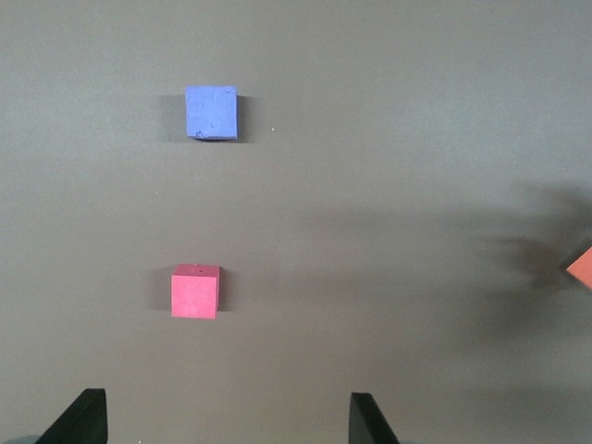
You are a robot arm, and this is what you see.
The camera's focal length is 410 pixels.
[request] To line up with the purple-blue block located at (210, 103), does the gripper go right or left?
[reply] Left
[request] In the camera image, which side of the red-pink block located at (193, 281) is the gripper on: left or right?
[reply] Right
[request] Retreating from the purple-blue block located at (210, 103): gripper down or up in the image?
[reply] Down
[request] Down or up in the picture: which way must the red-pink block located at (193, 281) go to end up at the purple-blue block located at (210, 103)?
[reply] Up
